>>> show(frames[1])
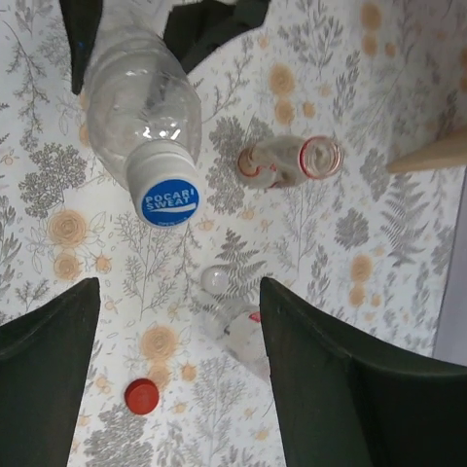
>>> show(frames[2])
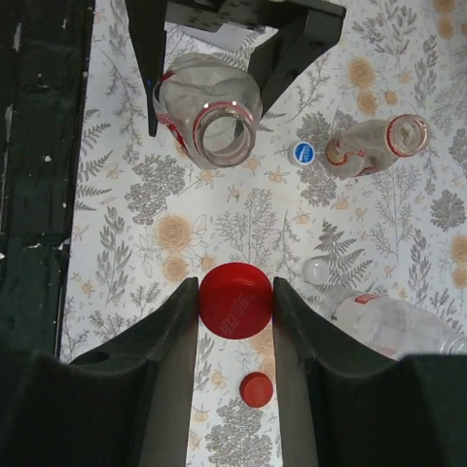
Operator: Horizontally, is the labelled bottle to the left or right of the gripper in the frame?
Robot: Right
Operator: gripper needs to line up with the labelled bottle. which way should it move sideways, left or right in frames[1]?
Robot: Left
